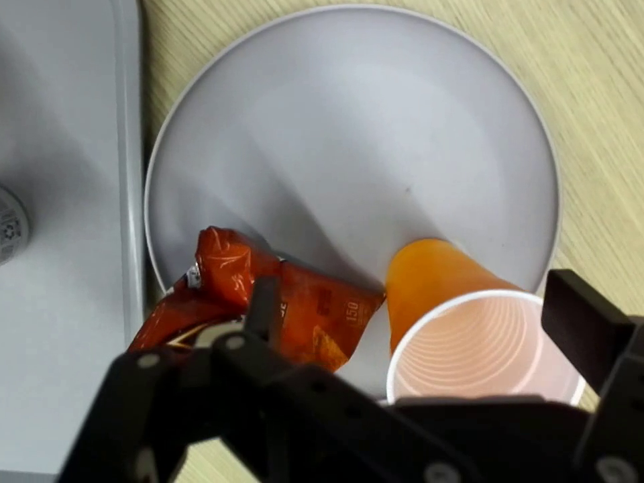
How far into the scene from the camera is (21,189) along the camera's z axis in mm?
321

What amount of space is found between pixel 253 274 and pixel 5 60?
0.20m

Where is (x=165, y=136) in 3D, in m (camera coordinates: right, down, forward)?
(-0.095, -0.064, 0.297)

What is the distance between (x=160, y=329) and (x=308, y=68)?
175 mm

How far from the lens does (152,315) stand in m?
0.28

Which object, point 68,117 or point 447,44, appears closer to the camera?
point 447,44

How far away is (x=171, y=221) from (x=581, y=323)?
25.4cm

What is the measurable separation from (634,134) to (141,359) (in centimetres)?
32.9

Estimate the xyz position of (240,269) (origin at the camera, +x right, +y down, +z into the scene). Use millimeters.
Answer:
(-46, 16, 275)

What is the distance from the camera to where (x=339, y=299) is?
31.4cm

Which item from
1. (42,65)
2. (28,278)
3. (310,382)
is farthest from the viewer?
(28,278)

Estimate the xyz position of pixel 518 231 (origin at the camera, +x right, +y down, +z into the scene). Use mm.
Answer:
(130, -7, 326)

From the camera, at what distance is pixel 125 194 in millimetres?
315

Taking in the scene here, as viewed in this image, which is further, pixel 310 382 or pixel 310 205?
pixel 310 205

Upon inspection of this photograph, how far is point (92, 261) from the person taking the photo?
336 mm

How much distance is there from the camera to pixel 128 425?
0.09 meters

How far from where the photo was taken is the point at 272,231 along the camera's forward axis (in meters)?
0.33

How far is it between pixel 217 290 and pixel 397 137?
0.15 meters

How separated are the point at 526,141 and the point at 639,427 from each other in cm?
25.6

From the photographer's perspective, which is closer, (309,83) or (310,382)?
(310,382)

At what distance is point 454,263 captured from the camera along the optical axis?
26.5 centimetres

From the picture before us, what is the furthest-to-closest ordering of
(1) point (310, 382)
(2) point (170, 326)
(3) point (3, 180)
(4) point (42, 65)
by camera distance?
(3) point (3, 180)
(4) point (42, 65)
(2) point (170, 326)
(1) point (310, 382)

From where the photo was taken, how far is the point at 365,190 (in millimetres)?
319
